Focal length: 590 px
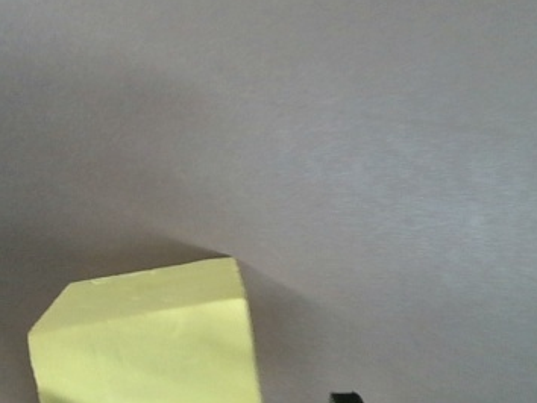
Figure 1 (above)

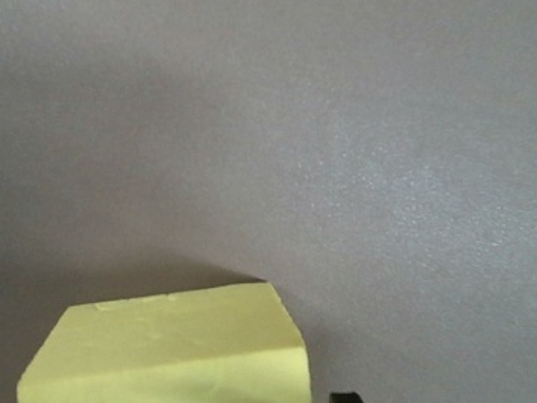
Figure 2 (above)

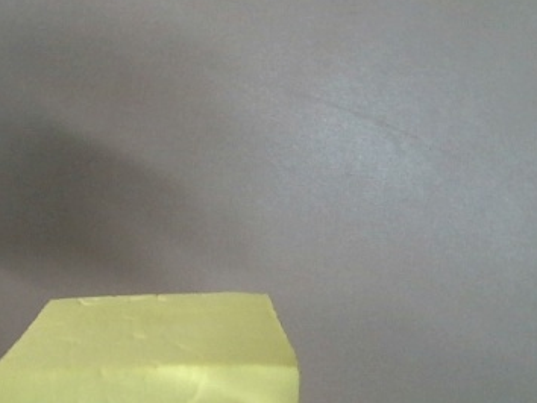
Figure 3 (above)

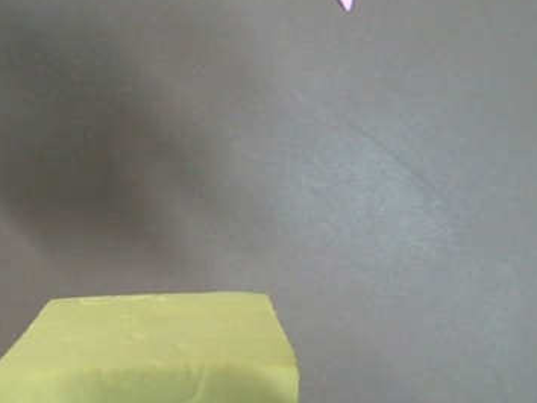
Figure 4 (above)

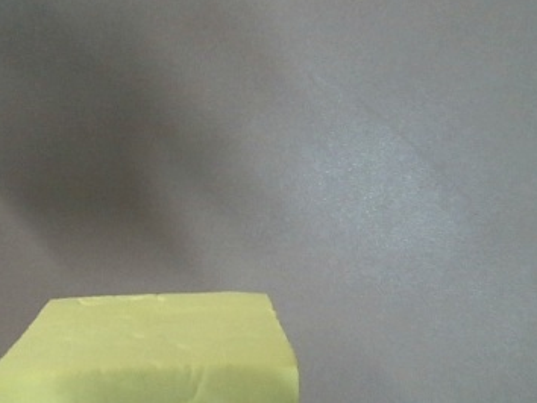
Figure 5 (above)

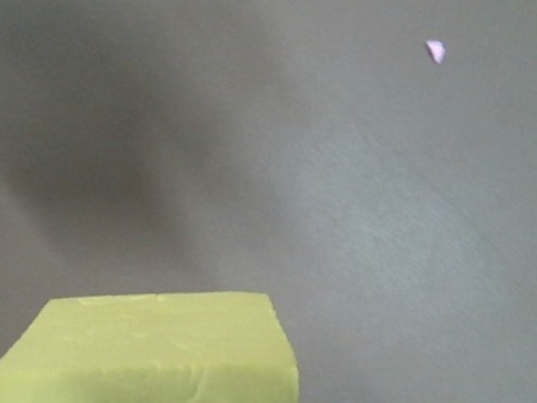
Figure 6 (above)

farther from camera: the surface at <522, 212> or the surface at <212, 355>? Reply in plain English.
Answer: Of the surface at <522, 212> and the surface at <212, 355>, the one sitting further away is the surface at <522, 212>.
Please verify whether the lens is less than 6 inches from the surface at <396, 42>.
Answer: Nope
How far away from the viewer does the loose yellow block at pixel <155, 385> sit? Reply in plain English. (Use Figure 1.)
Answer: The image puts the loose yellow block at pixel <155, 385> at a depth of 6.4 inches.
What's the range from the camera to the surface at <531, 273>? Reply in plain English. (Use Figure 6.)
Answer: The range from the camera to the surface at <531, 273> is 12.3 inches.
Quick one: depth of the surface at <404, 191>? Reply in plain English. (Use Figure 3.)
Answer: Measured from the camera, the surface at <404, 191> is 12.8 inches away.
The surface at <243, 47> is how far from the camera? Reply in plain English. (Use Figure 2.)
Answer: The range from the camera to the surface at <243, 47> is 6.8 inches.
